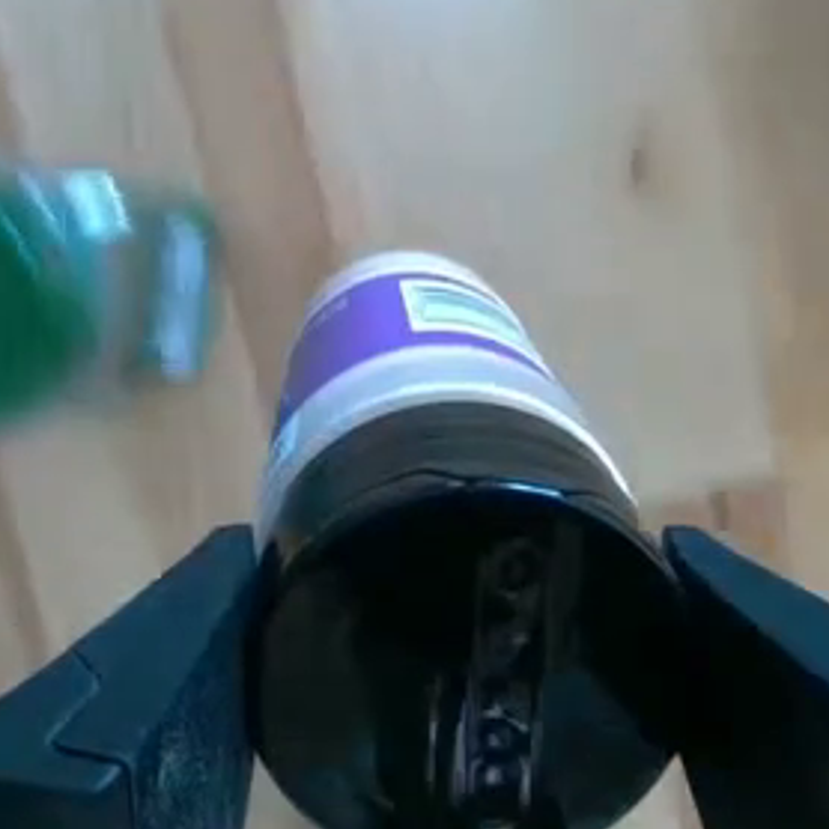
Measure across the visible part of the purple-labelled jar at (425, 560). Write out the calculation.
Physical size ≈ 3.9 cm
Endpoints: (259, 553), (670, 572)
Size in the image = sqrt((670 - 259)^2 + (572 - 553)^2) = 411 px
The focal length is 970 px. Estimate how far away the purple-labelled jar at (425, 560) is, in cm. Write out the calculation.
Depth = focal length * physical size / size in the image = 970 * 3.9 / 411 = 9.2 cm
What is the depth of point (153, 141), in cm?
25.9
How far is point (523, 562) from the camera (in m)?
0.089
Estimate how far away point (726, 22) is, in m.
0.246
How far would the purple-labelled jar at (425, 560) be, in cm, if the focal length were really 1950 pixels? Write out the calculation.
Depth = focal length * physical size / size in the image = 1950 * 3.9 / 411 = 18.5 cm
